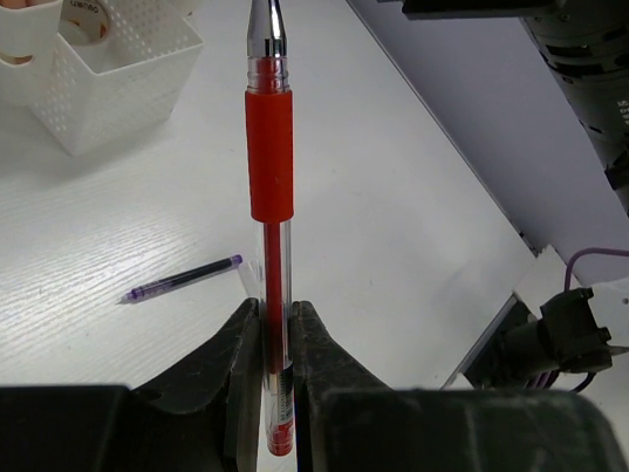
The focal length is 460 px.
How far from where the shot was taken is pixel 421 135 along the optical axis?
0.746m

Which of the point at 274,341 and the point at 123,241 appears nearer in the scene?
the point at 274,341

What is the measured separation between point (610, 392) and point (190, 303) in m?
0.661

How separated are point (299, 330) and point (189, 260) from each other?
1.033 ft

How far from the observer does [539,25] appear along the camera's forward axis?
6.18 inches

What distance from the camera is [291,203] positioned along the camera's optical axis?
11.0cm

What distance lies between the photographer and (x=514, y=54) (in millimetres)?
747

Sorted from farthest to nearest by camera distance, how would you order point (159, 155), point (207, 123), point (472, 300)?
point (472, 300), point (207, 123), point (159, 155)

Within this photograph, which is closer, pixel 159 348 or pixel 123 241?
pixel 159 348

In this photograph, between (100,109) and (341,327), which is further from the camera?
(341,327)

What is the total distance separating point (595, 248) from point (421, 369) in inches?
17.82

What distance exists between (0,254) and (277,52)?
32.1cm

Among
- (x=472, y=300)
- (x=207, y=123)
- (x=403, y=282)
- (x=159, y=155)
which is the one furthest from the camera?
(x=472, y=300)

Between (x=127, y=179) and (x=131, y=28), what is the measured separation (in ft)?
0.489

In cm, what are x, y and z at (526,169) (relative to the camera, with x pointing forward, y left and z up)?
(79.2, -35.8, 11.2)

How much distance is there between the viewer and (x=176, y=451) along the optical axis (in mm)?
49

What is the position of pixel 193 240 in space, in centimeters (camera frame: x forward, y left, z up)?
(41.8, 11.1, -0.4)

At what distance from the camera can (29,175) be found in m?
0.362

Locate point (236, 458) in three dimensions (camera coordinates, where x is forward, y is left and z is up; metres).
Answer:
(0.080, 0.014, -0.040)

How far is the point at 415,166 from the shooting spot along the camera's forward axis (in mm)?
692

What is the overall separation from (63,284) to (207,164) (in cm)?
19.1

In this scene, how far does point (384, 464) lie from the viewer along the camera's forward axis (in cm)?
3.0

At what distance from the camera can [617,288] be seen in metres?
0.469
